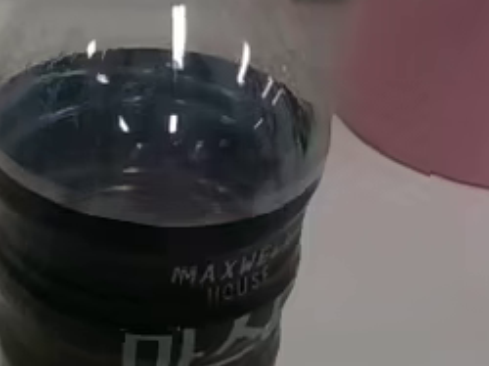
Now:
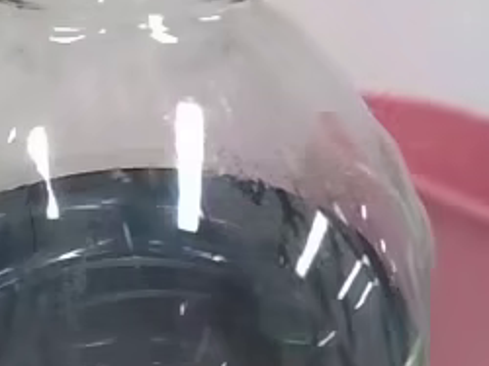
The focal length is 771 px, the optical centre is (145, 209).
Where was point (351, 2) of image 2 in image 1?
out of view
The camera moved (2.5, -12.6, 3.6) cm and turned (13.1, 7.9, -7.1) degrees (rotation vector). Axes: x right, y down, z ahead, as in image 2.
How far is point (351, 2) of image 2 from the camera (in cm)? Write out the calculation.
In image 1: out of view, so can't triangulate
Depth by eye: about 43.6 cm
